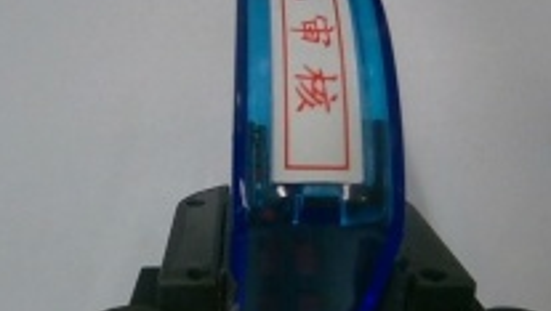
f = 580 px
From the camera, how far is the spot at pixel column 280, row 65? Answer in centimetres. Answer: It's roughly 7.7cm from the lens.
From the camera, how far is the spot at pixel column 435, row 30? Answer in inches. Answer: Looks like 7.0in.
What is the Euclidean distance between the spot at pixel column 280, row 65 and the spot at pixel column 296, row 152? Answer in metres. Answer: Somewhere around 0.013m.
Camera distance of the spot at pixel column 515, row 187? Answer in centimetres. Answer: The spot at pixel column 515, row 187 sits about 14.4cm away.
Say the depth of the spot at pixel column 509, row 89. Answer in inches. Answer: Depth: 6.4in.
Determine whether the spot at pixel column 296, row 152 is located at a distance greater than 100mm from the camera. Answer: No
